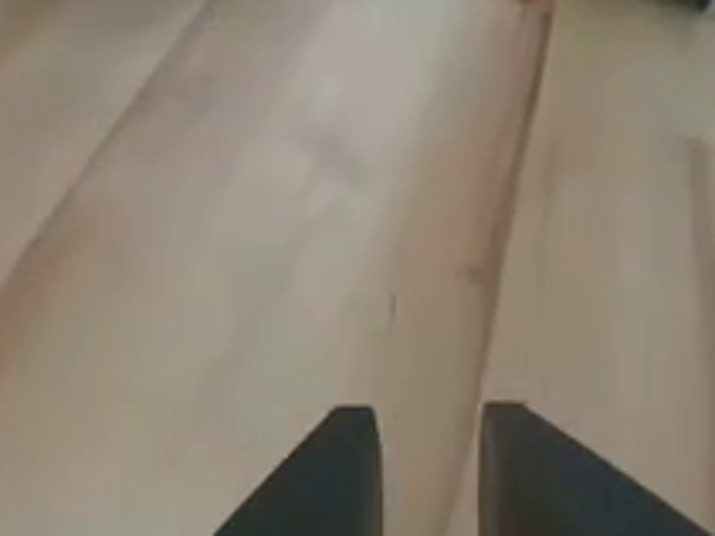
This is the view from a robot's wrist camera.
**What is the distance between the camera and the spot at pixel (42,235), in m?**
0.33 m

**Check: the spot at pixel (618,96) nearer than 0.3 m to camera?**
No

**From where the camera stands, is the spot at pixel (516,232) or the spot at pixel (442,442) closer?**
The spot at pixel (442,442)

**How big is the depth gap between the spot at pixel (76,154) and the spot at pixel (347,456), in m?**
0.27 m

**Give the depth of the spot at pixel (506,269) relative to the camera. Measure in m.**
0.37 m

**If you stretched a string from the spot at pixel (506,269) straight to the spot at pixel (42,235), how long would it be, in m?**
0.15 m

